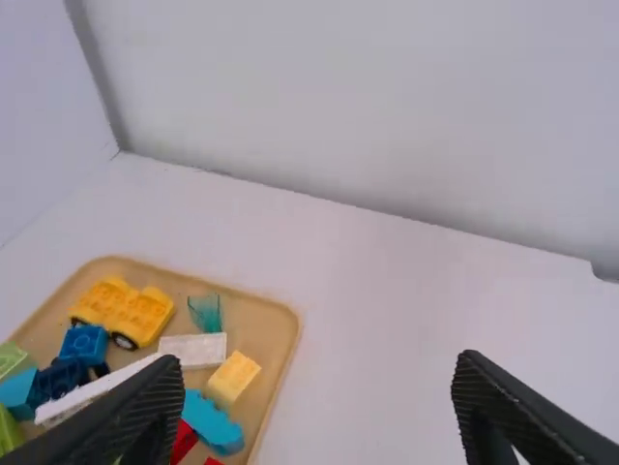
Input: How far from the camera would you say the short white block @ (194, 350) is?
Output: 36 cm.
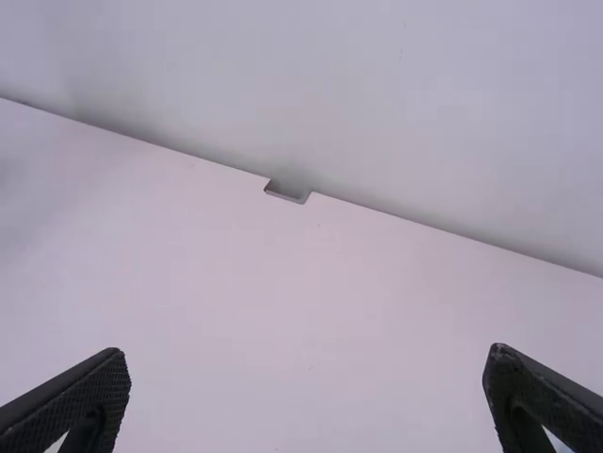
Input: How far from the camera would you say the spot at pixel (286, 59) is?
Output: 43 cm.
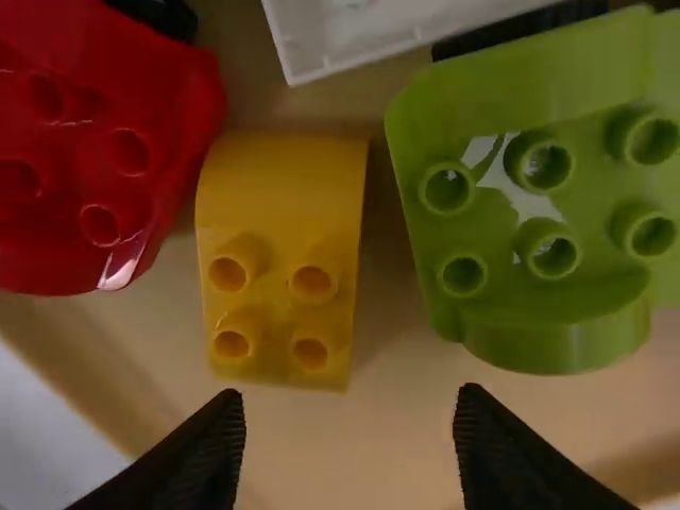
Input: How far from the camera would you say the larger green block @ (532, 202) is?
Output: 7 cm.
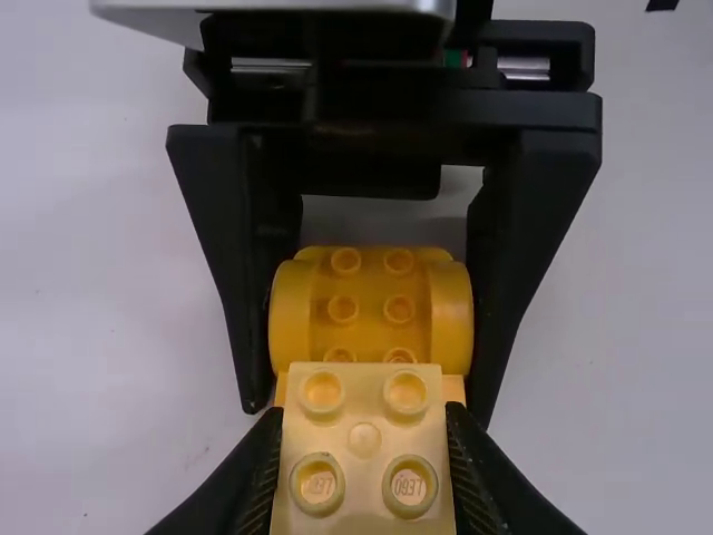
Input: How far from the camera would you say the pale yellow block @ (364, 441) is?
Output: 9 cm.
